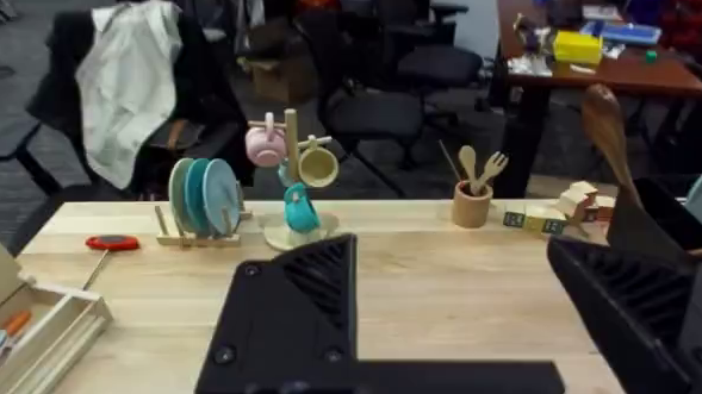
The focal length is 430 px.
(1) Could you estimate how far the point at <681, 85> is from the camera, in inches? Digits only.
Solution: 60.3
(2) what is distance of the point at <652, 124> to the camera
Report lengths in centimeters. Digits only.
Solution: 301.7
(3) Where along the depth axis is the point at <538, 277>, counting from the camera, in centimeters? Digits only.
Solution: 62.4
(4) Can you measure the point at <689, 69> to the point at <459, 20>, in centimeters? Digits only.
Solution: 193.8
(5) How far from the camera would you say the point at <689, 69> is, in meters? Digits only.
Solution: 1.685
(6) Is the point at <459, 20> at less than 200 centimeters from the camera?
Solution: no
